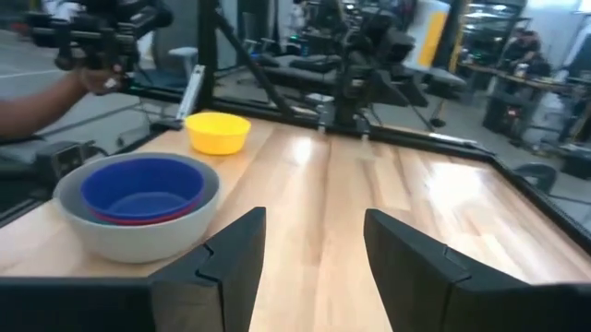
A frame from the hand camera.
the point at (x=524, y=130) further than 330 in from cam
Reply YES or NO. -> NO
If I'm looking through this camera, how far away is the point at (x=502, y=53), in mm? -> 3744 mm
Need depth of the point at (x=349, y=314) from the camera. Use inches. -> 11.5 in
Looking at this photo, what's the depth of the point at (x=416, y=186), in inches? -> 21.9 in
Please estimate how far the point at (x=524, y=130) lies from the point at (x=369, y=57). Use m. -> 3.839 m
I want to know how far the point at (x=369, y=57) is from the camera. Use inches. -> 23.1 in
